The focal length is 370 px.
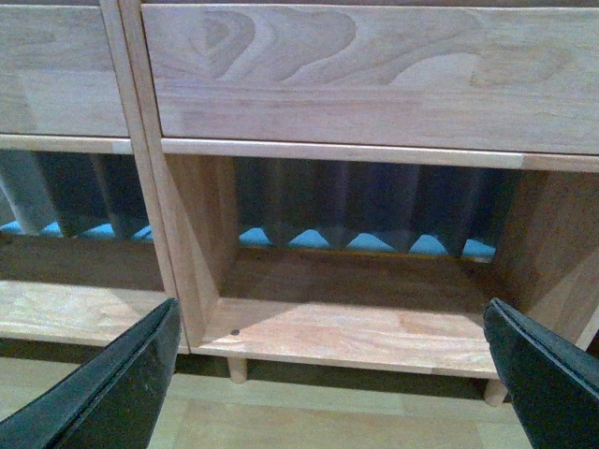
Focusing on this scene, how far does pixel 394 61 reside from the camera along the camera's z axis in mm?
343

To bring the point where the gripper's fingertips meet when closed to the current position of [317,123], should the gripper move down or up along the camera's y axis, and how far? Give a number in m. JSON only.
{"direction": "up", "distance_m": 0.131}

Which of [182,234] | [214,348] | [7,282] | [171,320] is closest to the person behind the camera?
[171,320]

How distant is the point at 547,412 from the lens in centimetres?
7.8

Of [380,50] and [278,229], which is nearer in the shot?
[380,50]

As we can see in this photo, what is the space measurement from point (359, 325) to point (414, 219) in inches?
10.91

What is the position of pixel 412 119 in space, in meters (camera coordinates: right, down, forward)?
(0.112, -0.110, 0.371)

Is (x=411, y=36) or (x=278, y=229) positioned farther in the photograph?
(x=278, y=229)

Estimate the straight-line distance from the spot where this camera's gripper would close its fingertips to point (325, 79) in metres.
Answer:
0.308

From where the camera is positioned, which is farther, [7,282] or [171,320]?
[7,282]

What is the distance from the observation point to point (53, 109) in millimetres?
421

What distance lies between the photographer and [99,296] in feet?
2.474

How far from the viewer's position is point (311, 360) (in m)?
0.613

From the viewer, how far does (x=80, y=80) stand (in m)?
0.401

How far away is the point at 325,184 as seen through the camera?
79.9 centimetres

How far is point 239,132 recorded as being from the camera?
0.401 metres

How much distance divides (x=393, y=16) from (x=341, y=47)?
0.168ft

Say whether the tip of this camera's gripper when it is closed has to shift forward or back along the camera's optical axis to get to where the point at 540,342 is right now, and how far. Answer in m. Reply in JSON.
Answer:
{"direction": "back", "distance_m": 0.020}

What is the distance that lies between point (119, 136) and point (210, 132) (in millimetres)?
112

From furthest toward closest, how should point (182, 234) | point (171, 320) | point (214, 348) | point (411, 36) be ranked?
point (214, 348), point (182, 234), point (411, 36), point (171, 320)

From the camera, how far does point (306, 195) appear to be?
817 mm

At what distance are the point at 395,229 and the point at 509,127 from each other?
1.515ft

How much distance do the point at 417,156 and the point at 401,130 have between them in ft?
0.111

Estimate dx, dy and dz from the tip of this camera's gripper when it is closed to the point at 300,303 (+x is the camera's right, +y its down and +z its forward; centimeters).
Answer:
(-0.6, 12.2, 62.1)

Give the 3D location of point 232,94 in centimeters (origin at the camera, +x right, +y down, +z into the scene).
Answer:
(-6.8, -13.6, 37.7)

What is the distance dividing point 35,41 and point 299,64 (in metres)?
0.278

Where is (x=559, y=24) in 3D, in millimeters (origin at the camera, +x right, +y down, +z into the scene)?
(221, -174, 315)
